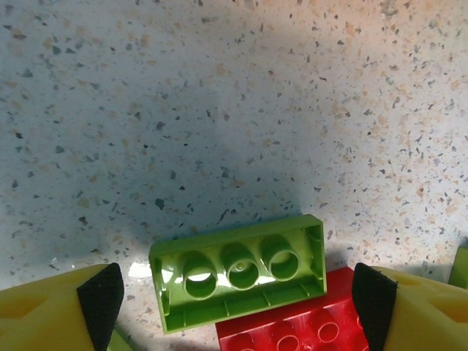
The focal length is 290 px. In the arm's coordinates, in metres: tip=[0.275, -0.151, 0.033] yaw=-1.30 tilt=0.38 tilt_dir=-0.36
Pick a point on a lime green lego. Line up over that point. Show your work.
Lime green lego: pixel (221, 276)
Going straight down, the gripper lands at: (230, 262)
Gap right in the image ≈ -0.003 m
Gap up in the image ≈ -0.006 m
Image right, in the arm's axes = (cos(yaw), sin(yaw)) = (cos(-1.30), sin(-1.30)) = (0.267, -0.964)
Image up, in the arm's axes = (-sin(yaw), cos(yaw)) = (0.964, 0.267)
Move = gap right * image right + gap up * image up = -0.003 * (0.267, -0.964) + (-0.006) * (0.964, 0.267) = (-0.007, 0.001) m
Goal = tip + move = (0.275, -0.151) + (-0.007, 0.001) = (0.268, -0.150) m
Distance to move = sqrt((-0.007)^2 + 0.001^2) = 0.007 m
Already lined up (within 0.02 m)? 0.007 < 0.02, so yes
